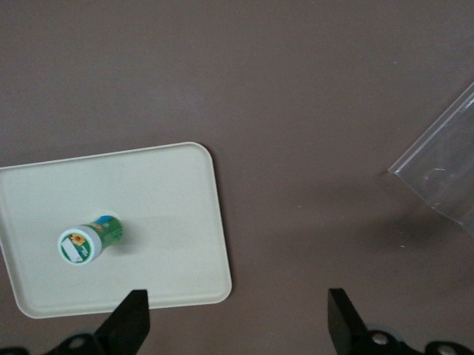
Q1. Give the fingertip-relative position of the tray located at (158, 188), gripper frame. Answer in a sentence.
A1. It needs 15.4 cm to the left, 0.4 cm up and 34.3 cm forward.

